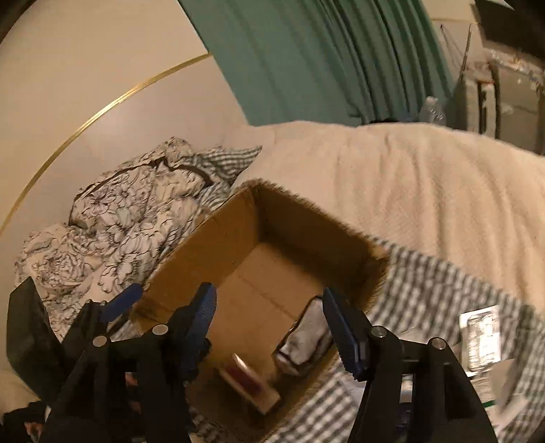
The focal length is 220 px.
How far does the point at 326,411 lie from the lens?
20.3 centimetres

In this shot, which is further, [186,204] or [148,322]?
[186,204]

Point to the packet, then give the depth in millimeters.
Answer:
[306, 339], 267 millimeters

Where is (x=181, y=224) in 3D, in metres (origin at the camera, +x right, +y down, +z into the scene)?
(-0.196, 0.005, 0.447)

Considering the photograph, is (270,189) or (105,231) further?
(105,231)

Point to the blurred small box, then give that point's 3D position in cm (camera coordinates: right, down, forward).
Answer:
[250,383], at (-2.5, 19.0, 20.6)

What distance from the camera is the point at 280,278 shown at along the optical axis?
0.363 meters

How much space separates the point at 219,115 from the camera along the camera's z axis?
3.013ft

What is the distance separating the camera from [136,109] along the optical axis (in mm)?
668

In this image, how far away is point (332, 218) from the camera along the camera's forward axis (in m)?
0.251

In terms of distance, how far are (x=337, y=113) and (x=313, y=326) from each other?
1.754m

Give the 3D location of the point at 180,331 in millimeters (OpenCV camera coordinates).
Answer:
(-38, 45, 76)

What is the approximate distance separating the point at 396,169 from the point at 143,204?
569mm

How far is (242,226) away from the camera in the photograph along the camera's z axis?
34.0 cm

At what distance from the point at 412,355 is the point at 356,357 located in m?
0.025

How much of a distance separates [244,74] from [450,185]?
1079 mm

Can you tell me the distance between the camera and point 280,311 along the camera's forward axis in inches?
13.08

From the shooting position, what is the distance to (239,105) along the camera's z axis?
99.0 cm
